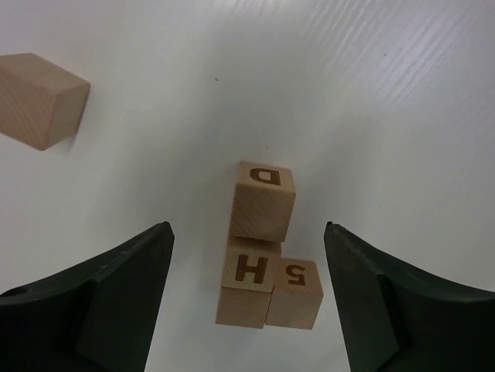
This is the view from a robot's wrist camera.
Is the plain tan wood block at pixel (40,99) positioned on the right or on the left of the tan cube at pixel (252,259), as seen in the image? Return JSON.
Answer:
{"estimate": "left"}
To get the tan cube at pixel (252,259) to the plain tan wood block at pixel (40,99), which way does it have to go in the frame: down or up? Return JSON.
Answer:
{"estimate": "up"}
